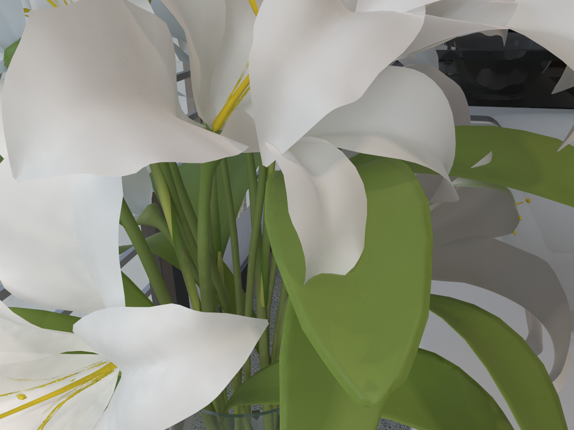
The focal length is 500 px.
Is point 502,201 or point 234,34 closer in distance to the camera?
point 234,34

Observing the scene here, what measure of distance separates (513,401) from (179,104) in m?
0.20

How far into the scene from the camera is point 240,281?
396 mm

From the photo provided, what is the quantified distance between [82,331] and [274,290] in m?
1.65

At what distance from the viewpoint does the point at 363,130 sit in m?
0.20

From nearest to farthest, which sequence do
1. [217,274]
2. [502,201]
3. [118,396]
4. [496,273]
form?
[118,396]
[502,201]
[496,273]
[217,274]

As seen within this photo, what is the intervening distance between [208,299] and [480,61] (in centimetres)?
340

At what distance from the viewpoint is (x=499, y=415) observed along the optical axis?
30cm

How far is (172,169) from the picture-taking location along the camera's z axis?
347 mm

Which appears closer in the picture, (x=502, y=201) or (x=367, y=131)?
(x=367, y=131)

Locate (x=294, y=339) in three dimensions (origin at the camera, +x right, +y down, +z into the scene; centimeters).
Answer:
(0, 6, 21)

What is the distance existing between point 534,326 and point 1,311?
33cm

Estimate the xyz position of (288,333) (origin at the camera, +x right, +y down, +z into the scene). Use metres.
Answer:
(0.00, 0.05, 0.21)

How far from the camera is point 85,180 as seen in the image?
0.63 feet

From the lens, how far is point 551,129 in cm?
205

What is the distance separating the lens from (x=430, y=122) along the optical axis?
207mm

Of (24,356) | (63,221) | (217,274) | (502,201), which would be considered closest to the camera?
(63,221)

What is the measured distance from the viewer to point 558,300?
27 centimetres

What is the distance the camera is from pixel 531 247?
1935mm

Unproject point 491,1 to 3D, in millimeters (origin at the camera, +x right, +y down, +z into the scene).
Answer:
(79, -80, 191)

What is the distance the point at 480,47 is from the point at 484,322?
335 cm

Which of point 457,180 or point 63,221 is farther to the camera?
point 457,180

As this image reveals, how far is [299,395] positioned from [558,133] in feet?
7.20
